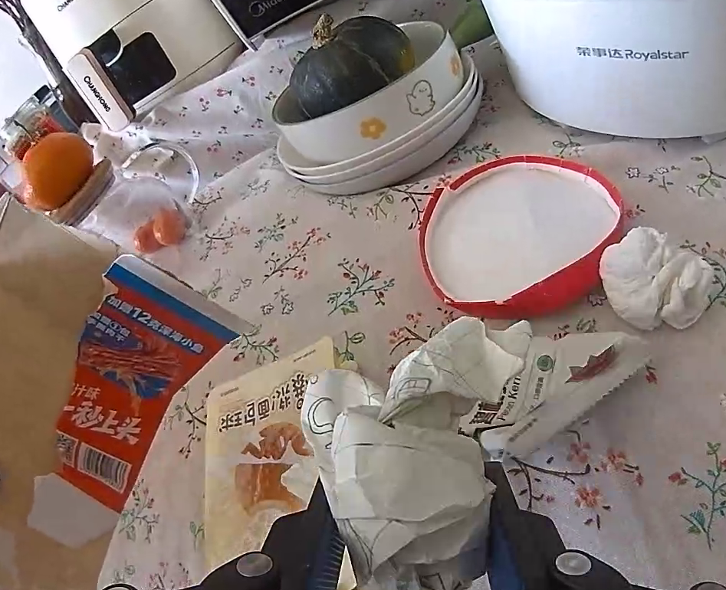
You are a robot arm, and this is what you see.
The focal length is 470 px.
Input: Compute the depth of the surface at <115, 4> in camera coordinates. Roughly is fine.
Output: ~42 centimetres
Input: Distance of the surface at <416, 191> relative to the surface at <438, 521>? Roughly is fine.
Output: ~26 centimetres
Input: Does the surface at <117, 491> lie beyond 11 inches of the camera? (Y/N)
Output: N
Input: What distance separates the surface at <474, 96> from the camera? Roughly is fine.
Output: ~32 centimetres
